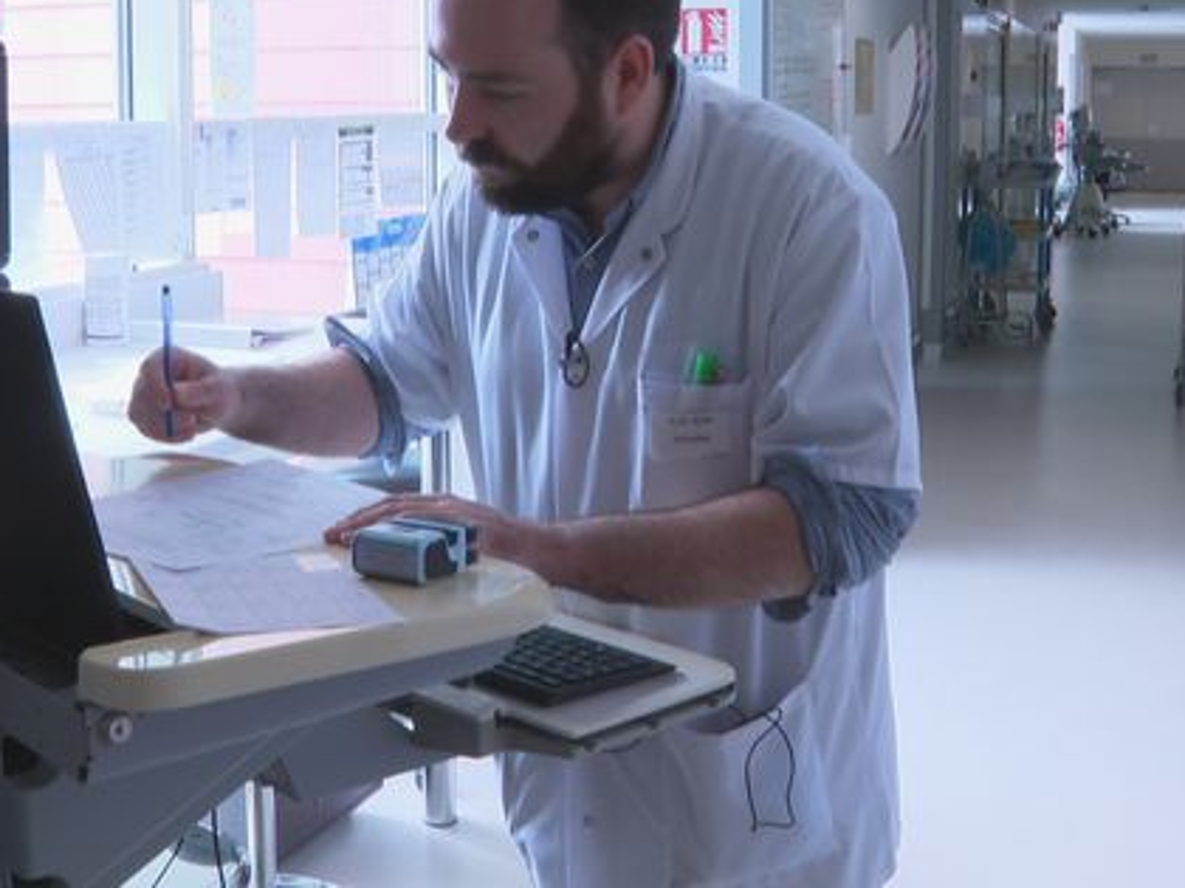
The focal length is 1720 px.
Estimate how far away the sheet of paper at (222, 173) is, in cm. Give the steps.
Edge pixels: (222, 121), (222, 212)
True size ≈ 21.7 cm
Size in the image = 212 - 121 = 91 px
Distance = focal length · true size / size in the image = 1720 · 21.7 / 91 = 410.2 cm
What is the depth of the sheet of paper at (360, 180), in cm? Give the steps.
Edge pixels: (356, 124), (358, 235)
True size ≈ 30.3 cm
Size in the image = √((358 - 356)² + (235 - 124)²) = 111 px
Distance = focal length · true size / size in the image = 1720 · 30.3 / 111 = 469.5 cm
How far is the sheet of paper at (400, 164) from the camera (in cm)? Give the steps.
Edge pixels: (402, 116), (406, 212)
True size ≈ 27.9 cm
Size in the image = √((406 - 402)² + (212 - 116)²) = 96 px
Distance = focal length · true size / size in the image = 1720 · 27.9 / 96 = 499.9 cm
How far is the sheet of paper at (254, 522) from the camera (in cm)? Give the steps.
Edge pixels: (102, 538), (381, 493)
True size ≈ 21.5 cm
Size in the image = √((381 - 102)² + (538 - 493)²) = 283 px
Distance = focal length · true size / size in the image = 1720 · 21.5 / 283 = 130.7 cm
